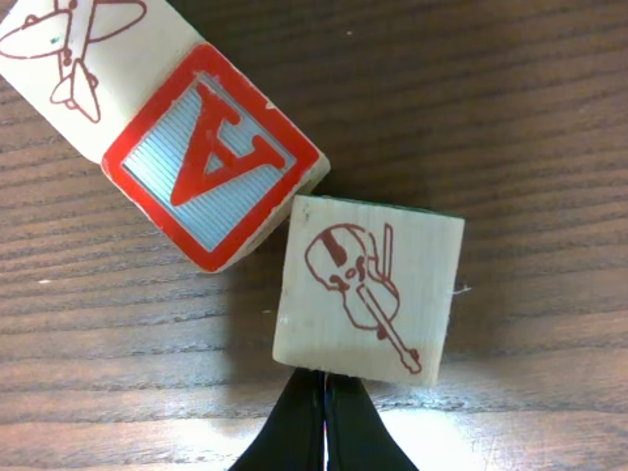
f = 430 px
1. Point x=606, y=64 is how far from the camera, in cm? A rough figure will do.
Roughly 9 cm.
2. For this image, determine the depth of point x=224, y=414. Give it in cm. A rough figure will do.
Roughly 11 cm.
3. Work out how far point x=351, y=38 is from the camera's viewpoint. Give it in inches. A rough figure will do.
Roughly 4 in.
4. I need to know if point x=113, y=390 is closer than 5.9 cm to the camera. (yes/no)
No.
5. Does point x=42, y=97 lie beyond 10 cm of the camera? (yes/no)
No.
